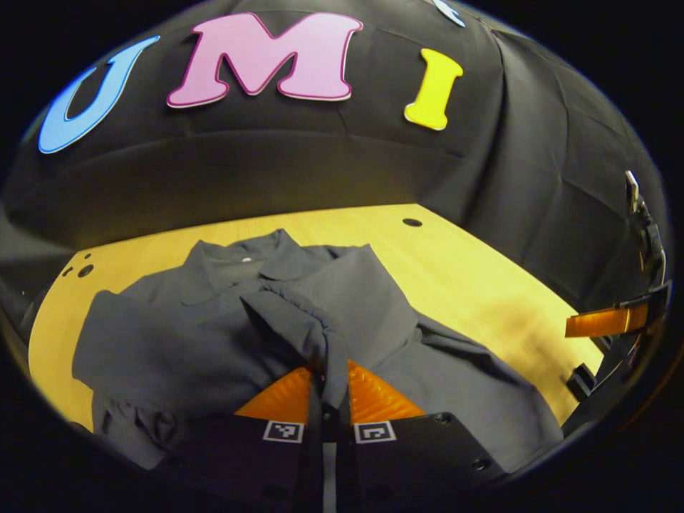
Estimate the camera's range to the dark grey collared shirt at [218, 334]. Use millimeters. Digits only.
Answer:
215
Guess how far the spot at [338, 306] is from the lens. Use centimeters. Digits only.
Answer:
27.6
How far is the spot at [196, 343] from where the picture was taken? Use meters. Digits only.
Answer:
0.193
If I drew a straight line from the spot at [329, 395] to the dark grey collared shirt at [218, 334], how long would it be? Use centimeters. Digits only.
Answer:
18.7
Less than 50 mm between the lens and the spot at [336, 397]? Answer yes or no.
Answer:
no
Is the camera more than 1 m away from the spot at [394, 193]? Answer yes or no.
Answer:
no
